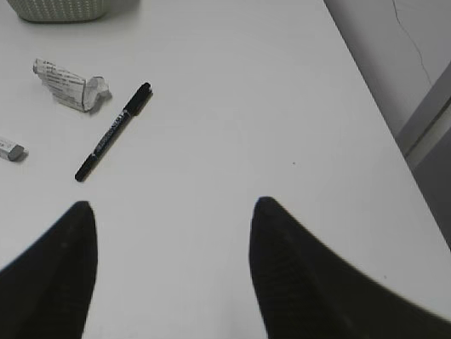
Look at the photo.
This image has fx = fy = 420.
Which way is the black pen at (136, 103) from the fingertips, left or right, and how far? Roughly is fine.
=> Just about 36mm to the left.
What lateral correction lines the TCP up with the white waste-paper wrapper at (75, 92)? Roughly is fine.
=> Maybe 97mm to the left.
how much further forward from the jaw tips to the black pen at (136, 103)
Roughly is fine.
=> Looks like 321mm.
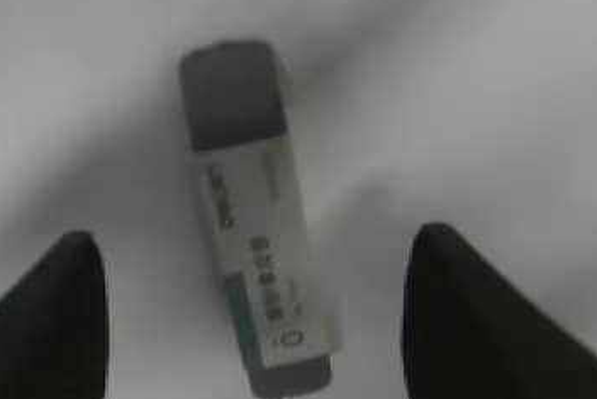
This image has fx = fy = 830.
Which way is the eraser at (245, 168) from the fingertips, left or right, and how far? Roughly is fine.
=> Just about 2mm to the left.
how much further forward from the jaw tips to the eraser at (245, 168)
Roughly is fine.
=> Looks like 14mm.
